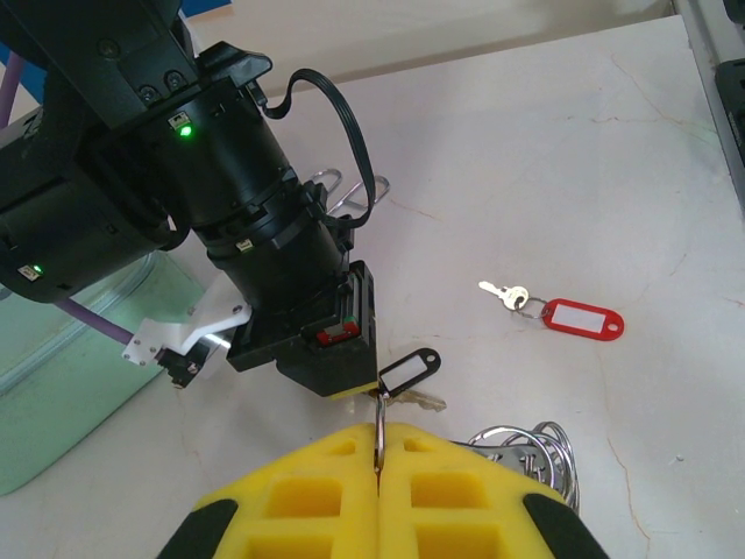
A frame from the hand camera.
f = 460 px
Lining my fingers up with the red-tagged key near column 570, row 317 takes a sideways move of 5 in to the right.
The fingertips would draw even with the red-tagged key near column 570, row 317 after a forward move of 7 in.
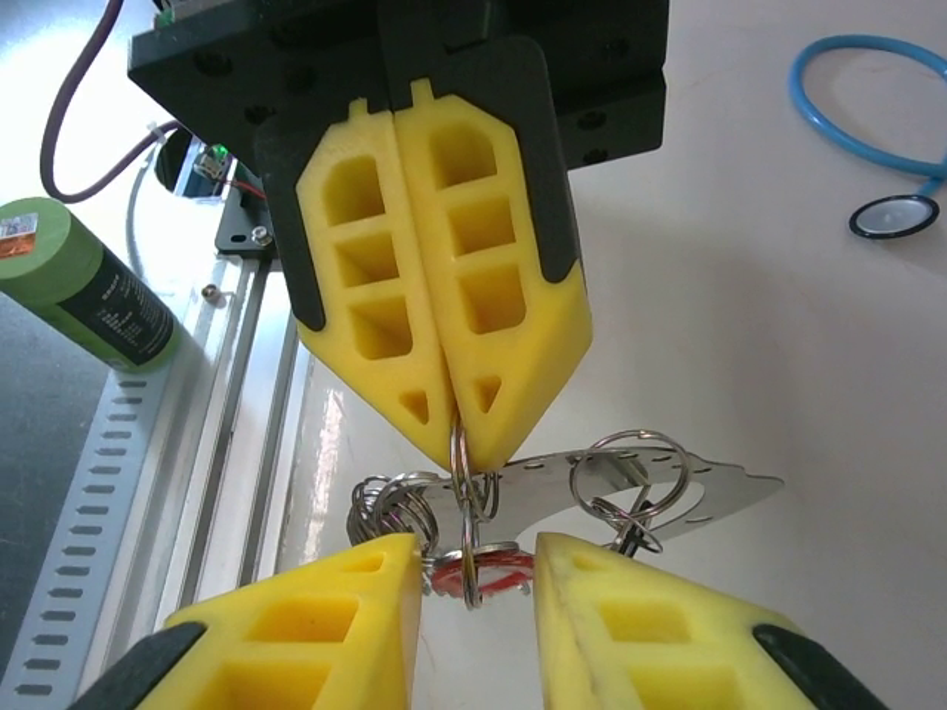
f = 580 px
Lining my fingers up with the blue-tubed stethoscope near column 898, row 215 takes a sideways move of 10 in to the right.
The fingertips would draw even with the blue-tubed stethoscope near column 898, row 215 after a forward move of 12 in.
